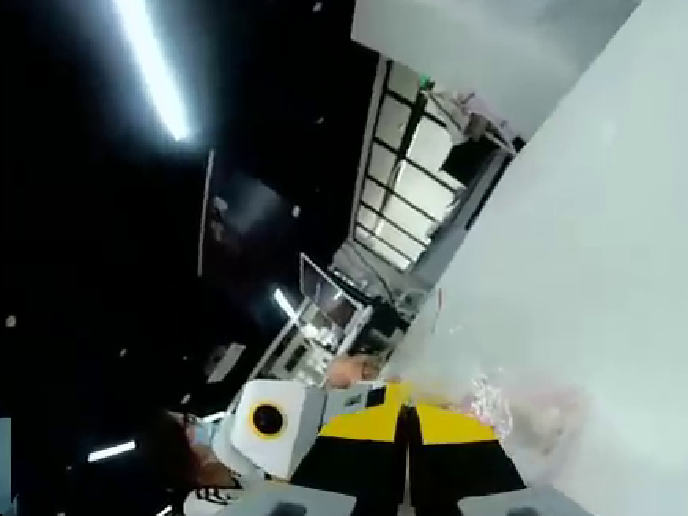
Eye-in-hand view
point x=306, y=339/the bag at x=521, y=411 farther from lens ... Point x=306, y=339.
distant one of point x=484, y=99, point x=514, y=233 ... Point x=484, y=99.
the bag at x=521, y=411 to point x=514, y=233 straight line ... 0.39 metres.
